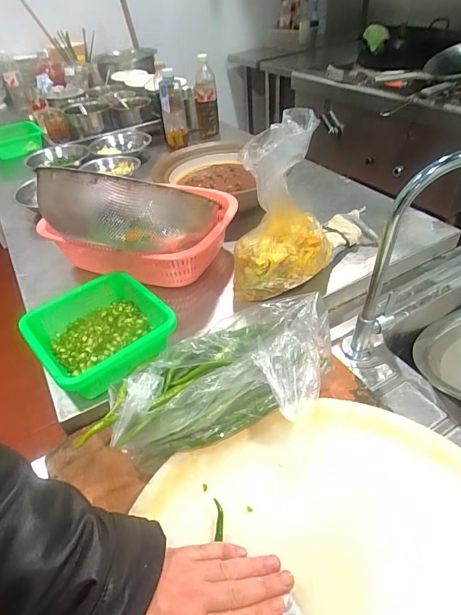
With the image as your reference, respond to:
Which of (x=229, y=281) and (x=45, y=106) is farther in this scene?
(x=45, y=106)

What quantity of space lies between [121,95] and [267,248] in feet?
3.942

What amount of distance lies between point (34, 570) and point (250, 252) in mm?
475

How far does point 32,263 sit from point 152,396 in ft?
1.651

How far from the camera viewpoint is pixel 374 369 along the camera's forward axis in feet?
2.011

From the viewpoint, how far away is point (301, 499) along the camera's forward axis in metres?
0.405

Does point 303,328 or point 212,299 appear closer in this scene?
point 303,328

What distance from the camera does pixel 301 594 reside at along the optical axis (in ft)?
1.154

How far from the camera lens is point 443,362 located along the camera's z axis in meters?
0.721

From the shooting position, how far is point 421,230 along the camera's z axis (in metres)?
0.818

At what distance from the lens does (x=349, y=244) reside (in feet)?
2.518

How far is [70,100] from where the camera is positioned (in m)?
1.428

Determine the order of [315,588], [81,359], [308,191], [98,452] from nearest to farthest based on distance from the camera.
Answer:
[315,588], [98,452], [81,359], [308,191]

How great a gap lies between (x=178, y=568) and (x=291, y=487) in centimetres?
13.8

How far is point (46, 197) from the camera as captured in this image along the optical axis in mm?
596

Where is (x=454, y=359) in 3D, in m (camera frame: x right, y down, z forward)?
(0.421, 0.098, 0.739)

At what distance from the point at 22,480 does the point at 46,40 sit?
2.098m

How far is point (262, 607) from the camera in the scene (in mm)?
322

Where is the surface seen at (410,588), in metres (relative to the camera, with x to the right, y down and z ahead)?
(0.158, 0.246, 0.343)

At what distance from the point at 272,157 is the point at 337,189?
554 mm

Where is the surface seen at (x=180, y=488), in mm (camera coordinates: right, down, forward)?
(-53, 192, 417)

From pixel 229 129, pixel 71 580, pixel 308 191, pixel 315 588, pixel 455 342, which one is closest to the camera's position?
pixel 71 580
